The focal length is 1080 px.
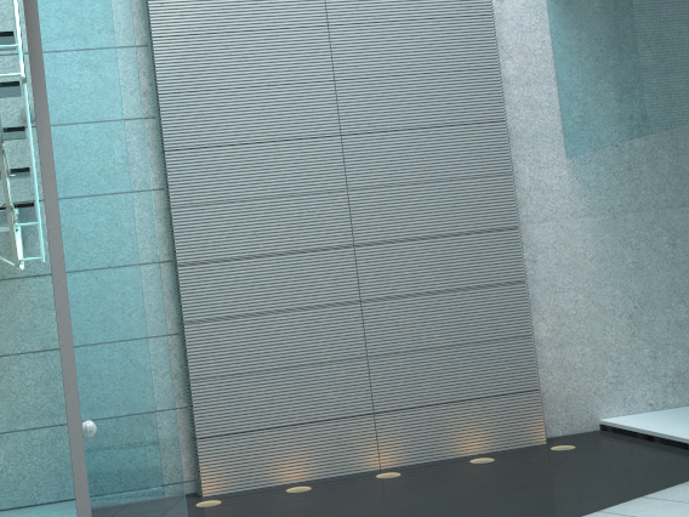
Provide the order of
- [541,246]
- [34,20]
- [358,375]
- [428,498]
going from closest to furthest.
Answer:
1. [34,20]
2. [428,498]
3. [358,375]
4. [541,246]

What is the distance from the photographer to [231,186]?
229 inches

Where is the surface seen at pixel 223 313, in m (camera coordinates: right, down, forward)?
(-0.65, 0.30, 5.79)

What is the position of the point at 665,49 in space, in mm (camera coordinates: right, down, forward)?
(1592, -1043, 5443)

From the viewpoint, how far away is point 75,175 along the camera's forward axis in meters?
3.94

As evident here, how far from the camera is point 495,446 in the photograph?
6166mm

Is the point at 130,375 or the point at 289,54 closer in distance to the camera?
the point at 130,375

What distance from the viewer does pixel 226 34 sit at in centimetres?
584

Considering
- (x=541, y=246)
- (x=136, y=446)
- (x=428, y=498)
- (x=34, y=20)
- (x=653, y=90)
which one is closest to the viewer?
(x=34, y=20)

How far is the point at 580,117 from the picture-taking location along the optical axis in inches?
250

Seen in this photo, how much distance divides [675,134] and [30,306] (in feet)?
13.1

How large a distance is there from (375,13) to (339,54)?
0.32 m

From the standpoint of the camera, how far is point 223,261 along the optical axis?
228 inches

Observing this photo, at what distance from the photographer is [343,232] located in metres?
5.98

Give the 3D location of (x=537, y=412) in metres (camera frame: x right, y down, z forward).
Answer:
(1.10, 0.87, 6.24)

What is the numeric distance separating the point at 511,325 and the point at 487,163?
3.07ft

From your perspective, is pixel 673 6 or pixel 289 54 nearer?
pixel 673 6

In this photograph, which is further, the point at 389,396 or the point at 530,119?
the point at 530,119

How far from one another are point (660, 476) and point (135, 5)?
3.65 meters

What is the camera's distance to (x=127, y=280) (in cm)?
397

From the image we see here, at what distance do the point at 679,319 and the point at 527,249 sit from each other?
1073 mm

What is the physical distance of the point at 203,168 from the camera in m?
5.79

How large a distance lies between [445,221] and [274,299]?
108 centimetres
